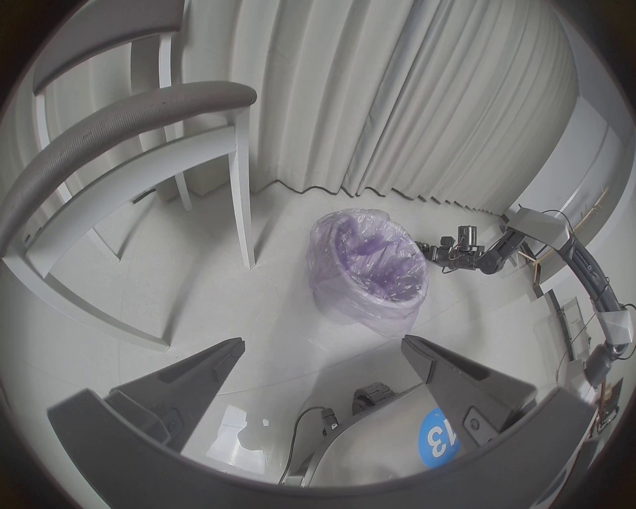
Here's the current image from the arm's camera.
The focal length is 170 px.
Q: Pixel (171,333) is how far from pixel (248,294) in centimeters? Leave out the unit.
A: 23.8
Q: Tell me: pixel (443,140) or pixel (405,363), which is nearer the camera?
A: pixel (405,363)
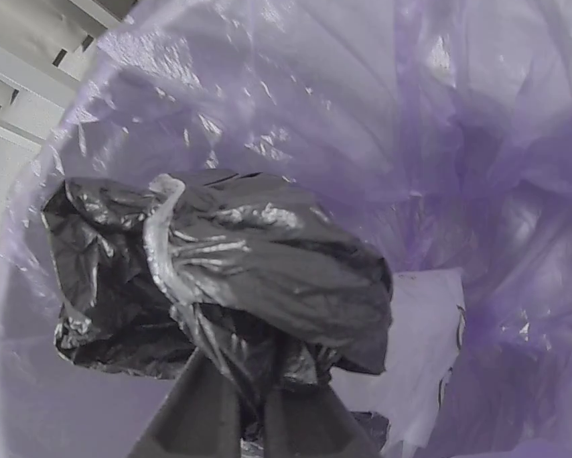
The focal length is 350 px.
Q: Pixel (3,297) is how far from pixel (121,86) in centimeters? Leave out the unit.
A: 10.1
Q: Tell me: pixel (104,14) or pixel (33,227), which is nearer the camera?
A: pixel (33,227)
